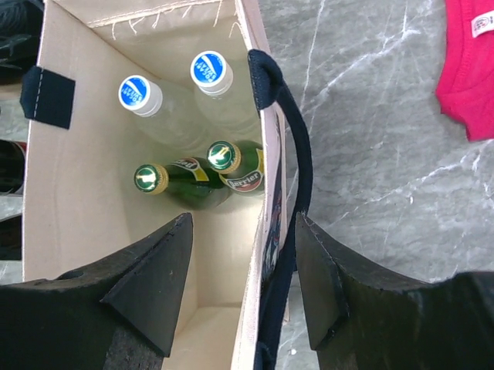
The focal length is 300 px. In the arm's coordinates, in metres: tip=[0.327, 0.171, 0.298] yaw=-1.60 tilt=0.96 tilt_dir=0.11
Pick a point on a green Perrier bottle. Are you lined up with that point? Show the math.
Green Perrier bottle: pixel (237, 161)
Spot straight below the gripper: (292, 209)
Offset right in the image: about -0.031 m
Offset up in the image: about 0.045 m
Image right, in the arm's axes = (cos(yaw), sin(yaw)) = (cos(-1.60), sin(-1.60)) = (-0.029, -1.000)
Image up, in the arm's axes = (-sin(yaw), cos(yaw)) = (1.000, -0.029)
Move = offset right * image right + offset up * image up = -0.031 * (-0.029, -1.000) + 0.045 * (1.000, -0.029) = (0.046, 0.030) m
Goal = tip + move = (0.327, 0.171) + (0.046, 0.030) = (0.373, 0.201) m
Distance to move = sqrt(0.046^2 + 0.030^2) = 0.055 m
Lined up (within 0.02 m)? 0.055 >= 0.02, so no
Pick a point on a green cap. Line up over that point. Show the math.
Green cap: pixel (224, 153)
Spot straight below the gripper: (292, 209)
Offset right in the image: about -0.041 m
Offset up in the image: about 0.051 m
Image right, in the arm's axes = (cos(yaw), sin(yaw)) = (cos(-1.60), sin(-1.60)) = (-0.029, -1.000)
Image up, in the arm's axes = (-sin(yaw), cos(yaw)) = (1.000, -0.029)
Move = offset right * image right + offset up * image up = -0.041 * (-0.029, -1.000) + 0.051 * (1.000, -0.029) = (0.052, 0.040) m
Goal = tip + move = (0.327, 0.171) + (0.052, 0.040) = (0.379, 0.211) m
Distance to move = sqrt(0.052^2 + 0.040^2) = 0.066 m
Lined up to begin with (within 0.02 m)? 0.066 >= 0.02, so no
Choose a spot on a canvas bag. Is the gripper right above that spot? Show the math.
Canvas bag: pixel (85, 211)
Spot straight below the gripper: (292, 209)
Offset right in the image: about -0.156 m
Offset up in the image: about 0.002 m
Image right, in the arm's axes = (cos(yaw), sin(yaw)) = (cos(-1.60), sin(-1.60)) = (-0.029, -1.000)
Image up, in the arm's axes = (-sin(yaw), cos(yaw)) = (1.000, -0.029)
Move = offset right * image right + offset up * image up = -0.156 * (-0.029, -1.000) + 0.002 * (1.000, -0.029) = (0.007, 0.156) m
Goal = tip + move = (0.327, 0.171) + (0.007, 0.156) = (0.334, 0.327) m
Distance to move = sqrt(0.007^2 + 0.156^2) = 0.156 m
Lined up (within 0.02 m)? 0.156 >= 0.02, so no
